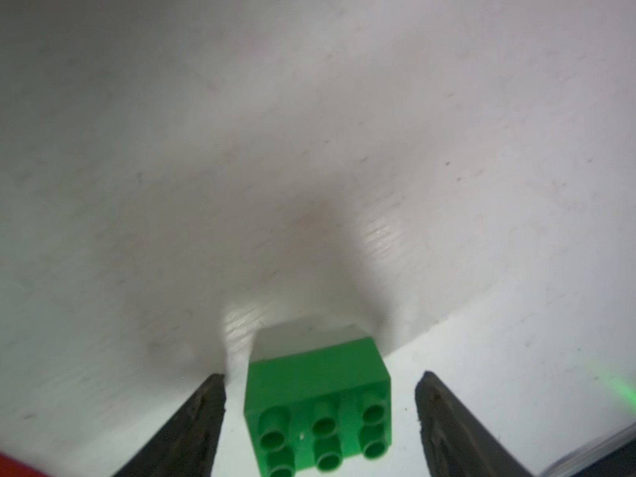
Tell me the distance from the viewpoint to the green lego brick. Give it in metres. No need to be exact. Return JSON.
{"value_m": 0.08}
